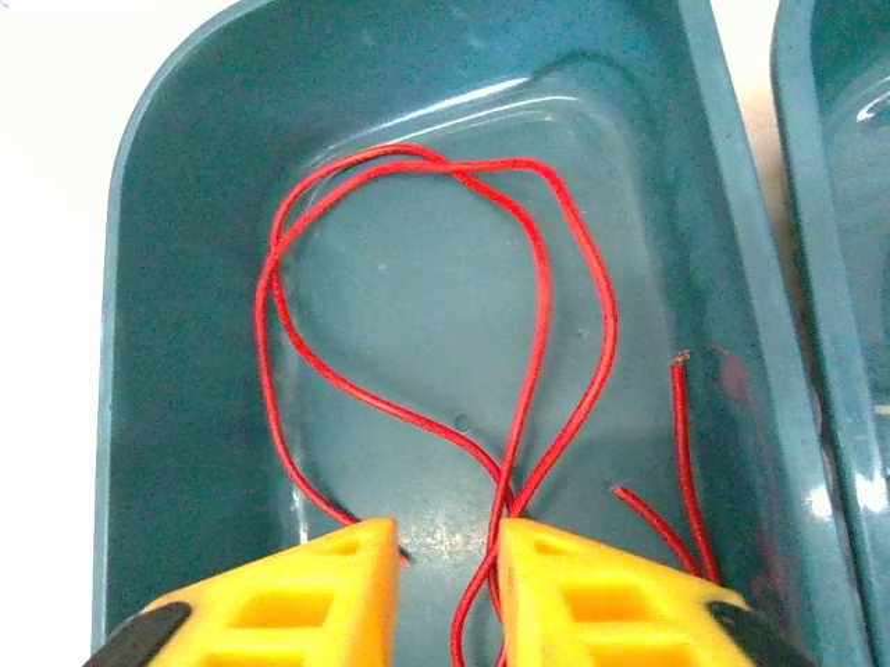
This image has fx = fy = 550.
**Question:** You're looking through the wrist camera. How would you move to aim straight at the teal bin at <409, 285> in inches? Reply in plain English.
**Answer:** Shift it 0.5in to the left and 0.3in up.

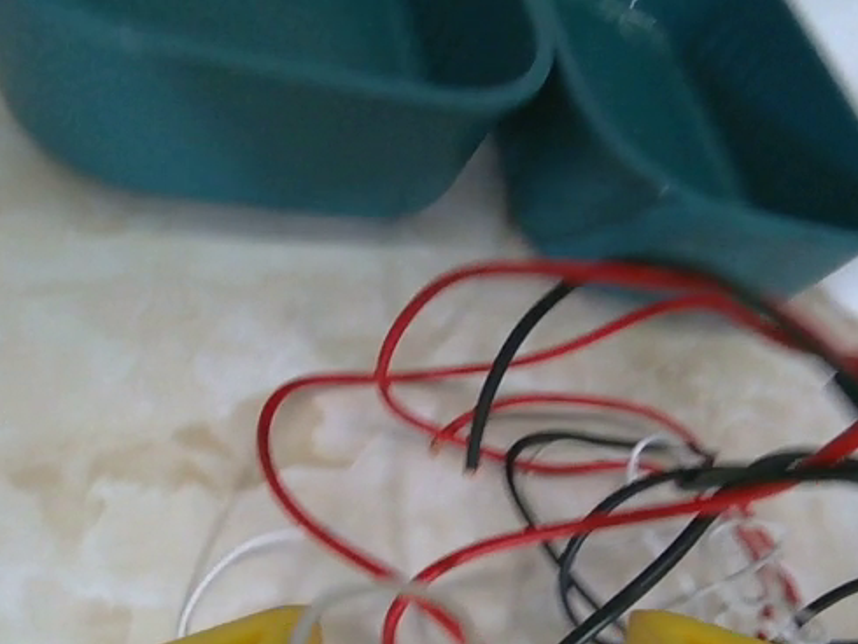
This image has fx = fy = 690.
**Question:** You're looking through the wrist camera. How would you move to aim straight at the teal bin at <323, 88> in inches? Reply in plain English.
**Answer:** Shift it 1.4in to the left and 2.6in up.

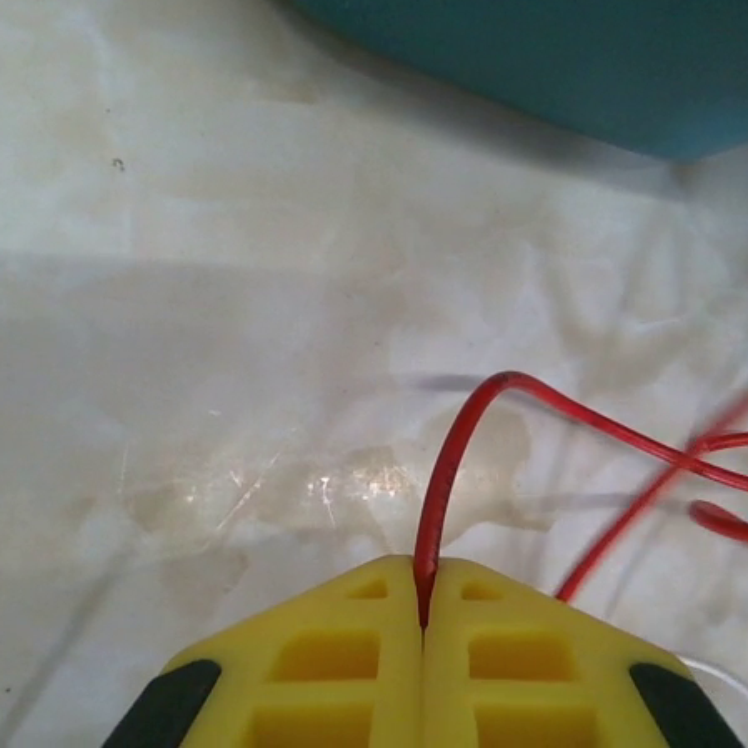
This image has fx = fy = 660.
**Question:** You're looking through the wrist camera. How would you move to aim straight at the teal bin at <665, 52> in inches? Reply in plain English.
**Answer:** Shift it 1.5in to the right and 2.7in up.

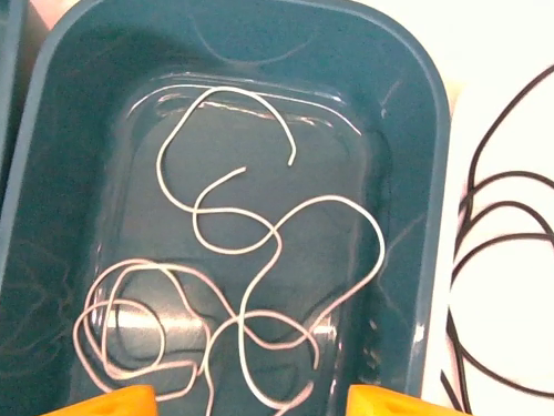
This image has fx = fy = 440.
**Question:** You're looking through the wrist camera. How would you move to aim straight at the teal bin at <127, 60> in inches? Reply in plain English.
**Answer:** Shift it 2.3in to the left and 2.4in up.

